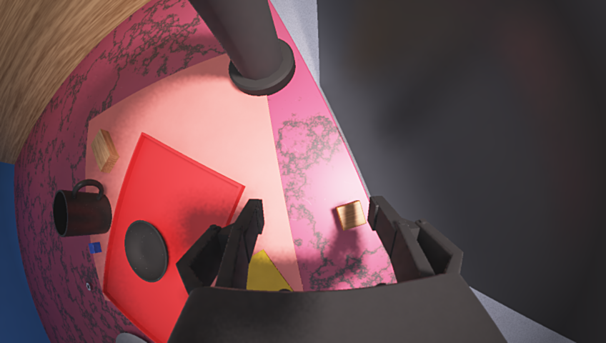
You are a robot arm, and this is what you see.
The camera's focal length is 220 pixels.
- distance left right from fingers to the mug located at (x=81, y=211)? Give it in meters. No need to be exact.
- 0.34 m to the left
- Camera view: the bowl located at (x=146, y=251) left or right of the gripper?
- left
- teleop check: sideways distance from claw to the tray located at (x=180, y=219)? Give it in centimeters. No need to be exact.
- 17 cm to the left
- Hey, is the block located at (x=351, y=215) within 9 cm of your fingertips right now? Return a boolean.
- true
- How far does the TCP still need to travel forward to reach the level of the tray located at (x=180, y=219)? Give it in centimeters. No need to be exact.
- approximately 8 cm
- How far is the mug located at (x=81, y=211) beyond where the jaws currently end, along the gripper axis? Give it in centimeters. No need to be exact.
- approximately 3 cm
